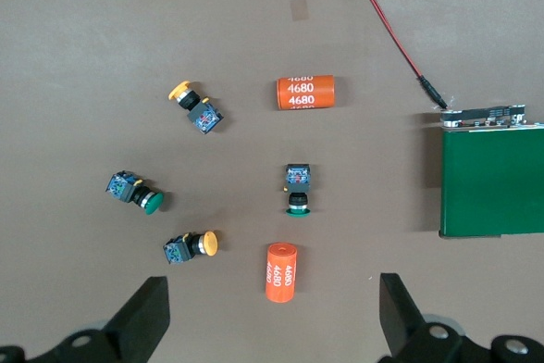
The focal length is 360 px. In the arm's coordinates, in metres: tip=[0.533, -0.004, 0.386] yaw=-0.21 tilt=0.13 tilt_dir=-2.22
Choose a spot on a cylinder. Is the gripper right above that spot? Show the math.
Cylinder: pixel (309, 92)
Going straight down, the gripper lands at: (306, 134)
Gap right in the image ≈ 0.006 m
Gap up in the image ≈ 0.067 m
Image right, in the arm's axes = (cos(yaw), sin(yaw)) = (cos(-0.21), sin(-0.21)) = (0.978, -0.208)
Image up, in the arm's axes = (-sin(yaw), cos(yaw)) = (0.208, 0.978)
Move = gap right × image right + gap up × image up = 0.006 × (0.978, -0.208) + 0.067 × (0.208, 0.978) = (0.020, 0.064) m
New position = tip + move = (0.533, -0.004) + (0.020, 0.064) = (0.553, 0.060) m
Distance to move = √(0.020² + 0.064²) = 0.067 m
Lined up (within 0.02 m)? 0.067 ≥ 0.02, so no
